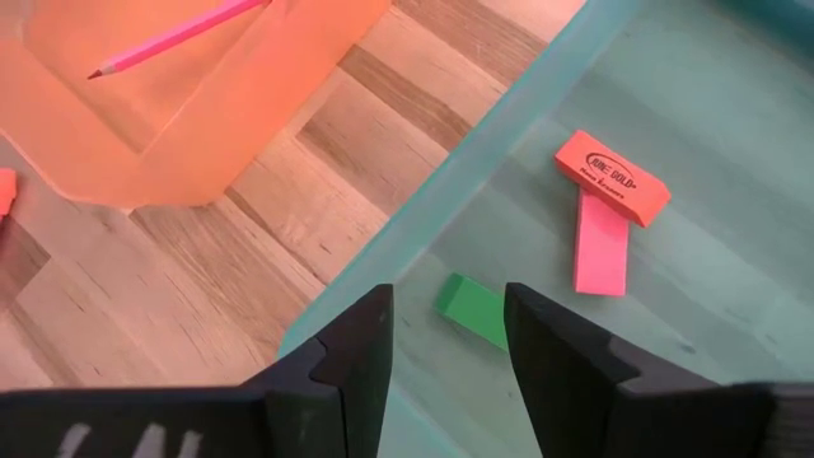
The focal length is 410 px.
[request] I'm trying to aim at the green eraser near x=473, y=312 — tell me the sideways and up/down shift.
[reply] 1.6 cm right; 4.5 cm down.
[request] In this image, how far are the gripper's fingertips from the red eraser near x=614, y=178?
[reply] 11.4 cm.
[request] What's the range from the camera to the pink eraser near x=599, y=244?
[reply] 18.4 cm.
[request] In the left-right direction, how far is the pink eraser near x=599, y=244 from the fingers?
[reply] 7.2 cm right.
